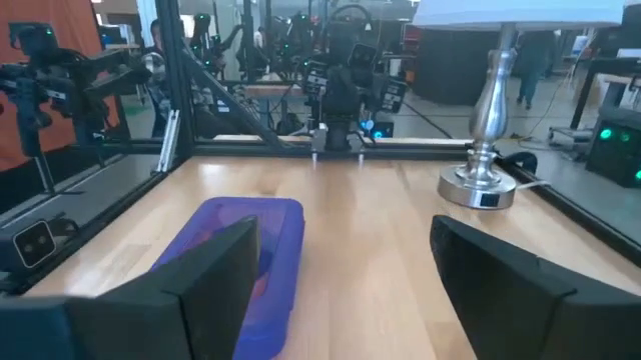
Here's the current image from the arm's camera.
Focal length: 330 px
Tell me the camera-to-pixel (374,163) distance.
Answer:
74.5 cm from the camera.
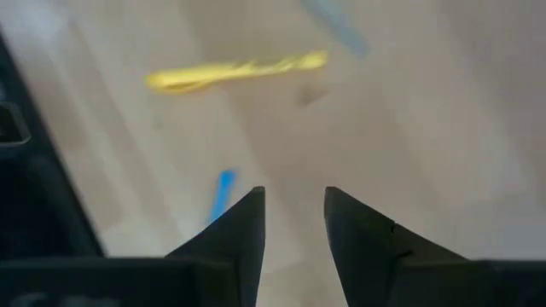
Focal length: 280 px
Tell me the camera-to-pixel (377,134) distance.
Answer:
17.3 cm from the camera.
